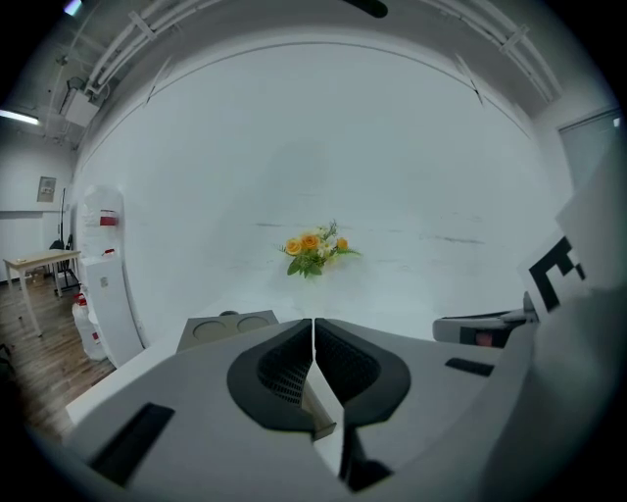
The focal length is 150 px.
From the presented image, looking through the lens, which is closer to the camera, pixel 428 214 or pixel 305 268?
pixel 305 268

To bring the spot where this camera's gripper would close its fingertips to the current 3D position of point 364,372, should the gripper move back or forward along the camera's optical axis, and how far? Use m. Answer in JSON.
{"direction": "back", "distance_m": 0.051}

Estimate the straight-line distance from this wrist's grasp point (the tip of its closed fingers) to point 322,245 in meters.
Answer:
0.261

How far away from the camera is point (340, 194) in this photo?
47.8 centimetres

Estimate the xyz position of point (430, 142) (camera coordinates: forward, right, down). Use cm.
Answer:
(43.3, 48.3, -44.0)

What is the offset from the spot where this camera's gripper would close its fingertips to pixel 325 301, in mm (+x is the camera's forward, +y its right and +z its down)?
(407, 37, 136)

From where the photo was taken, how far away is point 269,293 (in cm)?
52.2

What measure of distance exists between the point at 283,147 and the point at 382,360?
0.605m

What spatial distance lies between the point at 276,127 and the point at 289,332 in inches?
25.53

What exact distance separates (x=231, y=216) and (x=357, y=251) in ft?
1.546

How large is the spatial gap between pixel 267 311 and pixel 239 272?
0.695ft

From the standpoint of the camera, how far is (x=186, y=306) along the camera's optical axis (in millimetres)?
551

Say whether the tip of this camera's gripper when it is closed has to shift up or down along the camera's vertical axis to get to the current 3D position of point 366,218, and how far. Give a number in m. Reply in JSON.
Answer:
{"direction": "up", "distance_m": 0.160}

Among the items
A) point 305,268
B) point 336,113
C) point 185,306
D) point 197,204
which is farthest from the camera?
point 185,306

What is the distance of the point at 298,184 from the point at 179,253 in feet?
1.954

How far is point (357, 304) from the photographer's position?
513mm

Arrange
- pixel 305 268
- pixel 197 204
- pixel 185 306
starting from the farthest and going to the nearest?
pixel 185 306, pixel 197 204, pixel 305 268

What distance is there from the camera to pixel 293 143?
46.5 centimetres

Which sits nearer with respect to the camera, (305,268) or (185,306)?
(305,268)

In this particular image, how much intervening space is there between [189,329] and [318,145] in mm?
665

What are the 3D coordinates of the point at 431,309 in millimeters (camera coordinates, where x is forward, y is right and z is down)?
(503, 500, 255)

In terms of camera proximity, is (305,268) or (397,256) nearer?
(305,268)

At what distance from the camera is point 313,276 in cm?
43.0

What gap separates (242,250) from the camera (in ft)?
1.679

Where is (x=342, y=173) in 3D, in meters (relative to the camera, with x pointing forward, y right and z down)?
(0.469, 0.100, -0.262)

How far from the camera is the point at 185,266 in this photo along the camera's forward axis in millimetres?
531

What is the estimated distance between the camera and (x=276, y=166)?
47.6cm
